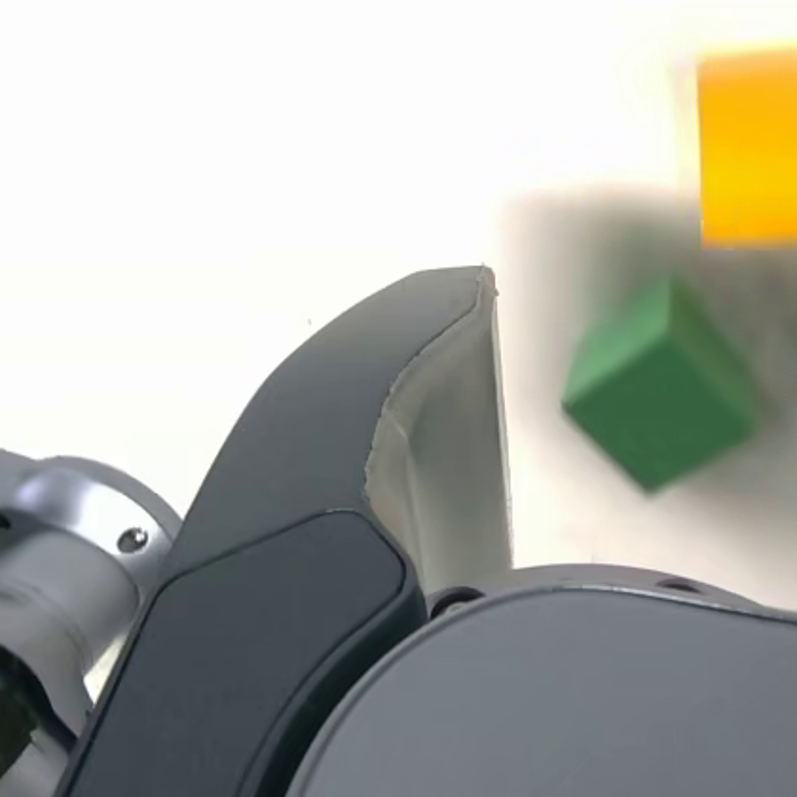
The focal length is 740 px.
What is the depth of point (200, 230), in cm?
26.3
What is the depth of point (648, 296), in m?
0.228
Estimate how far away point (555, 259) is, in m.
0.235
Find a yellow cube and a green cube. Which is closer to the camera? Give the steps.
Yellow cube: at (792, 122), depth: about 16.3 cm
Green cube: at (663, 393), depth: about 20.3 cm
Compare the depths: 16.3 < 20.3
Answer: yellow cube
